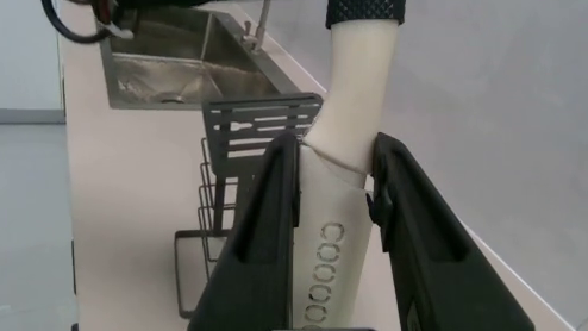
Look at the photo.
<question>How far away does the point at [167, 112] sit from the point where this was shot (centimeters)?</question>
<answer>around 68.9 centimeters</answer>
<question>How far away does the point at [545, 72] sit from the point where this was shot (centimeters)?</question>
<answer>around 56.0 centimeters</answer>
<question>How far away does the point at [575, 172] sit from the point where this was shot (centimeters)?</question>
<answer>around 53.6 centimeters</answer>
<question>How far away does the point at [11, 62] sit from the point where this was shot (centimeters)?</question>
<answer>around 162.9 centimeters</answer>
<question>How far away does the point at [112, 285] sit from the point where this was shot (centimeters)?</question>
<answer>around 40.5 centimeters</answer>
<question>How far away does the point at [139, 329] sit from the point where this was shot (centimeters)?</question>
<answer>around 37.5 centimeters</answer>
